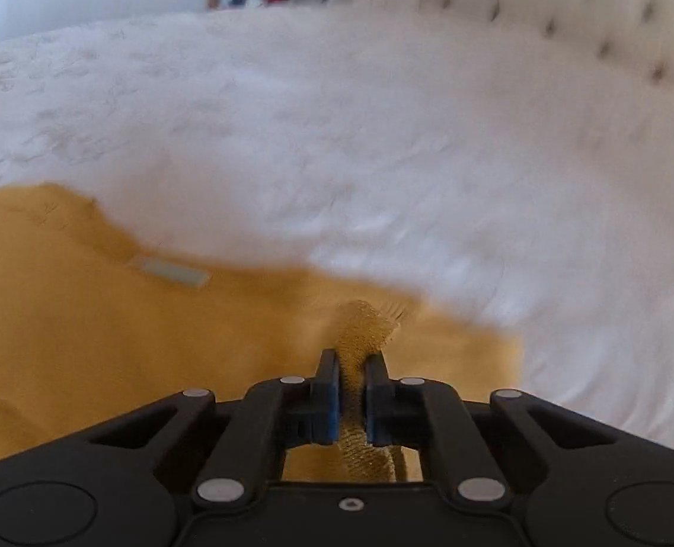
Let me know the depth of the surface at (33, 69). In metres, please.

0.456m, roughly.

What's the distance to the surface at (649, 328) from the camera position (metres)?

Depth: 0.261m.

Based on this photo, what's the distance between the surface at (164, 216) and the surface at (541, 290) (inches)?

Close to 10.2in.

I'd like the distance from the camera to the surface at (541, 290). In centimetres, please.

Looks like 28.2cm.

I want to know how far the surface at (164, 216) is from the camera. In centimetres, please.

It's roughly 27.1cm from the lens.

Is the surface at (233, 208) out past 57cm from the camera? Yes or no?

no

